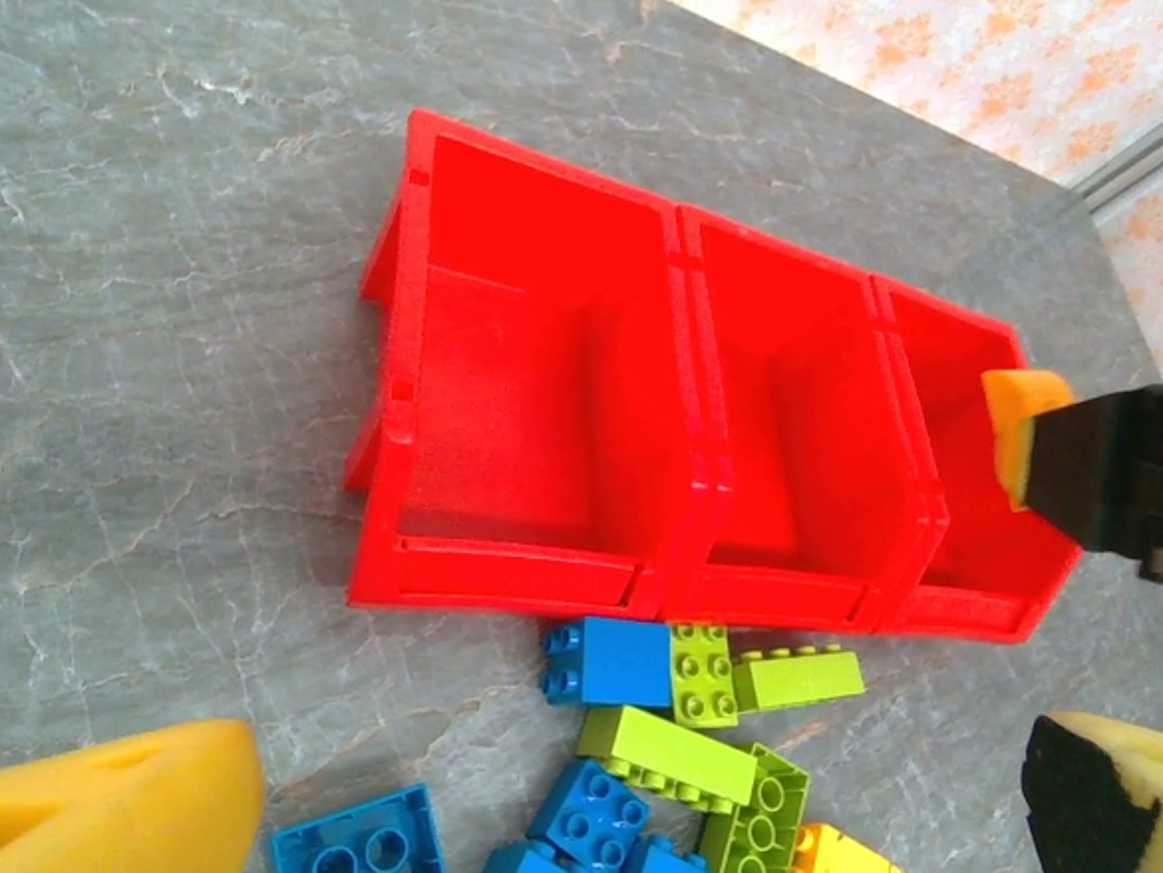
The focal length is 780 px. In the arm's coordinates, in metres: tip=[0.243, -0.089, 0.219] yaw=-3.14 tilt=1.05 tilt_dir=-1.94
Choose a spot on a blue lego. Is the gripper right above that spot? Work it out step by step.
Blue lego: at (350, 862)
Spot straight below the gripper: (314, 829)
Error right in the picture ≈ 0.013 m
Error up in the picture ≈ -0.009 m
Picture right, in the arm's axes = (cos(yaw), sin(yaw)) = (cos(-3.14), sin(-3.14)) = (-1.000, -0.002)
Picture up, in the arm's axes = (-sin(yaw), cos(yaw)) = (0.002, -1.000)
Move = error right × picture right + error up × picture up = 0.013 × (-1.000, -0.002) + (-0.009) × (0.002, -1.000) = (-0.013, 0.009) m
New position = tip + move = (0.243, -0.089) + (-0.013, 0.009) = (0.230, -0.080) m
Length of the move = √((-0.013)² + 0.009²) = 0.016 m
Lined up (within 0.02 m)? 0.016 < 0.02, so yes
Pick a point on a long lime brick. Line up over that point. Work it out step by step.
Long lime brick: at (784, 677)
Spot straight below the gripper: (314, 829)
Error right in the picture ≈ 0.180 m
Error up in the picture ≈ 0.063 m
Picture right, in the arm's axes = (cos(yaw), sin(yaw)) = (cos(-3.14), sin(-3.14)) = (-1.000, -0.002)
Picture up, in the arm's axes = (-sin(yaw), cos(yaw)) = (0.002, -1.000)
Move = error right × picture right + error up × picture up = 0.180 × (-1.000, -0.002) + 0.063 × (0.002, -1.000) = (-0.180, -0.063) m
New position = tip + move = (0.243, -0.089) + (-0.180, -0.063) = (0.063, -0.152) m
Length of the move = √((-0.180)² + (-0.063)²) = 0.191 m
Lined up already (within 0.02 m)? 0.191 ≥ 0.02, so no
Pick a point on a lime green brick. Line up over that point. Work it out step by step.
Lime green brick: at (661, 756)
Spot straight below the gripper: (314, 829)
Error right in the picture ≈ 0.117 m
Error up in the picture ≈ 0.027 m
Picture right, in the arm's axes = (cos(yaw), sin(yaw)) = (cos(-3.14), sin(-3.14)) = (-1.000, -0.002)
Picture up, in the arm's axes = (-sin(yaw), cos(yaw)) = (0.002, -1.000)
Move = error right × picture right + error up × picture up = 0.117 × (-1.000, -0.002) + 0.027 × (0.002, -1.000) = (-0.117, -0.027) m
New position = tip + move = (0.243, -0.089) + (-0.117, -0.027) = (0.126, -0.116) m
Length of the move = √((-0.117)² + (-0.027)²) = 0.120 m
Lined up already (within 0.02 m)? 0.120 ≥ 0.02, so no
